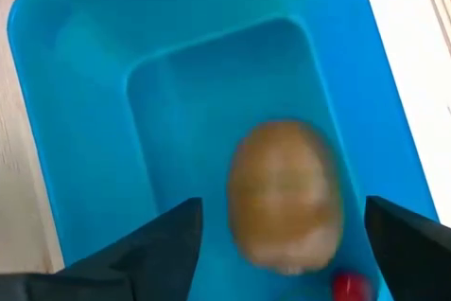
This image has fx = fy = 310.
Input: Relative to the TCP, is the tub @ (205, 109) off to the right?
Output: No
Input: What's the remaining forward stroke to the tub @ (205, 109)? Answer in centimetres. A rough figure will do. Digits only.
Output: 7
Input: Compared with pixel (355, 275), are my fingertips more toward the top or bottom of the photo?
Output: Top
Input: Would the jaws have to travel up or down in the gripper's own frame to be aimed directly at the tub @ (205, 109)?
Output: up
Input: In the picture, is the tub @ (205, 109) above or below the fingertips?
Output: Above
